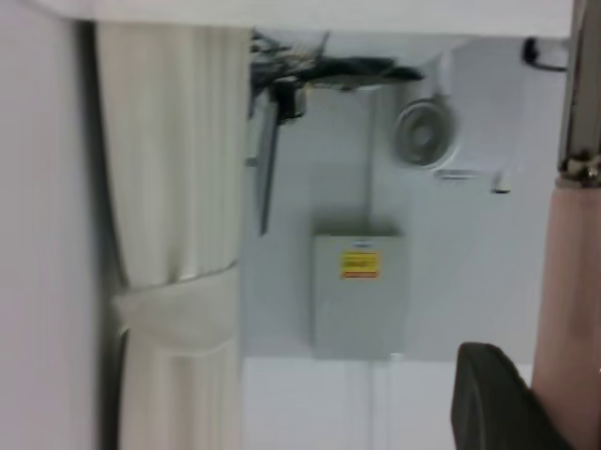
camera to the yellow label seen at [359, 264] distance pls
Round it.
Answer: 3.03 m
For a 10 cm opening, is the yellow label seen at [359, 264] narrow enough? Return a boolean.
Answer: False
